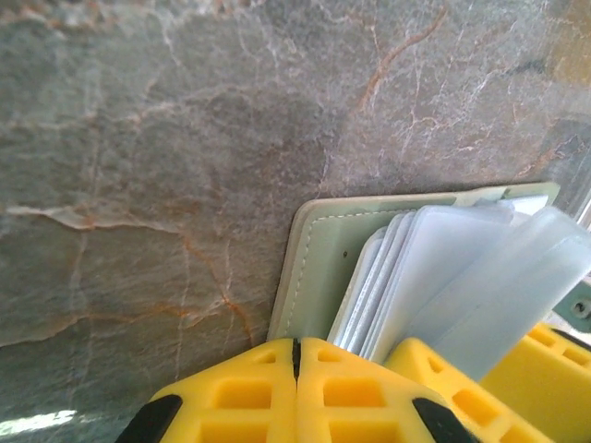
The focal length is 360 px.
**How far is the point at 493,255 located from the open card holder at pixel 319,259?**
Approximately 6.5 centimeters

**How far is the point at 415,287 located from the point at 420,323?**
Approximately 1.9 centimeters

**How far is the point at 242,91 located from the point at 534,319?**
Approximately 11.9 centimeters

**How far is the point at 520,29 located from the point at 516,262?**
Approximately 6.8 centimeters

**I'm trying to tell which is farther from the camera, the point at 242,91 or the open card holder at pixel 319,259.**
The open card holder at pixel 319,259

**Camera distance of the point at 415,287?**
Approximately 10.3 centimeters

